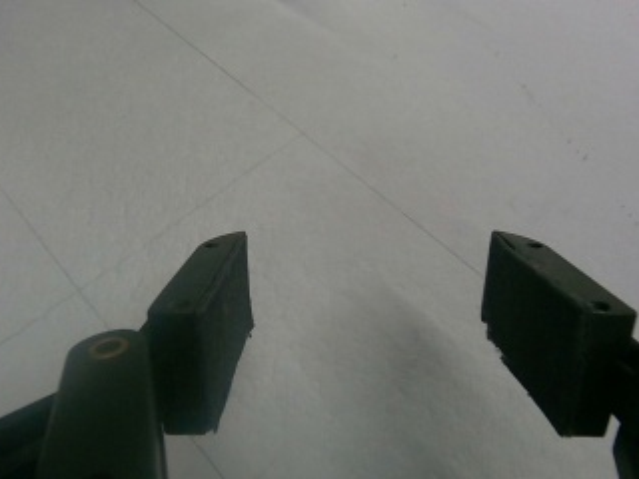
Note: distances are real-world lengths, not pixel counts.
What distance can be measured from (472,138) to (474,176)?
0.062 feet

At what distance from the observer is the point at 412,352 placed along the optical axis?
0.128 metres

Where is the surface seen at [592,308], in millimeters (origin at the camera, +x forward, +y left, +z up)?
(65, -42, -11)

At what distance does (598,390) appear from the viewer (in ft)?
0.220

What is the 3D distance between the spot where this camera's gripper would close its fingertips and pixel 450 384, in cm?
4.6

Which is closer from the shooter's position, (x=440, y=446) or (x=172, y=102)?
(x=440, y=446)

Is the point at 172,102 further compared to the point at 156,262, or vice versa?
the point at 172,102

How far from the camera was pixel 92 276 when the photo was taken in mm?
137

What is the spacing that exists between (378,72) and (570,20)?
4.20 inches

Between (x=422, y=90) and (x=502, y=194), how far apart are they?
5.7cm

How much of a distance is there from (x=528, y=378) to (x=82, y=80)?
0.190 meters

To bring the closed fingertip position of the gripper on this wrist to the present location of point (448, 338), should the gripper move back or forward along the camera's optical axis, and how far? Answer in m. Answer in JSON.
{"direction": "forward", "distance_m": 0.018}

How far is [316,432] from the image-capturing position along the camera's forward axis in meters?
0.117

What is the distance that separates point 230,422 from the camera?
0.118 meters

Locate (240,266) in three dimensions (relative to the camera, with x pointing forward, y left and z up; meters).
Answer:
(0.095, 0.017, -0.006)

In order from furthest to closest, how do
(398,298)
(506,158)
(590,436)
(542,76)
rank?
(542,76)
(506,158)
(398,298)
(590,436)

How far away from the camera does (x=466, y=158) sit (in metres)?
0.164

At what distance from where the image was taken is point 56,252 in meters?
0.141

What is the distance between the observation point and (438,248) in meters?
0.145

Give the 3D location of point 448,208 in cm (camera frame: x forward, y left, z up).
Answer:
(15.3, -4.6, 1.1)

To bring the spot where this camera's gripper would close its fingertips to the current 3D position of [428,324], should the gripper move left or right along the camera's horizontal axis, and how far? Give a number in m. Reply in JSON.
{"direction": "right", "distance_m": 0.022}

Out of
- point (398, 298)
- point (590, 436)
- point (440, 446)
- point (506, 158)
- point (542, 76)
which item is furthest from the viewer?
point (542, 76)

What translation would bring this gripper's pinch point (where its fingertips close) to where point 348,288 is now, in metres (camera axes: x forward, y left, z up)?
(0.025, 0.002, -0.009)

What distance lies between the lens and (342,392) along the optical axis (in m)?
0.122

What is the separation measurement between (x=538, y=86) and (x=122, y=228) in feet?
0.579

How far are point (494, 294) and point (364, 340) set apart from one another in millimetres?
49
